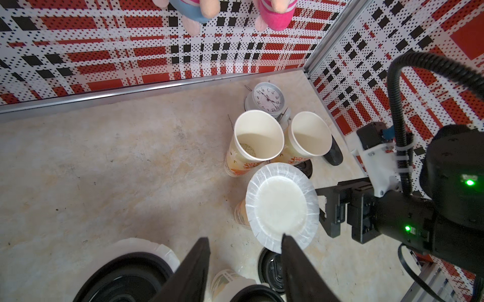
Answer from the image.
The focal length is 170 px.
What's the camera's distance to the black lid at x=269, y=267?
357 mm
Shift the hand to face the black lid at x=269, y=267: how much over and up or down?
Right 53 mm; down 282 mm
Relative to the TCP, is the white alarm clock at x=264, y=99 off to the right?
Yes
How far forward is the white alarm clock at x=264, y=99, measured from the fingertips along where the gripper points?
431 mm
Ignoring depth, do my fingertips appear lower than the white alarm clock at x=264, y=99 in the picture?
Yes
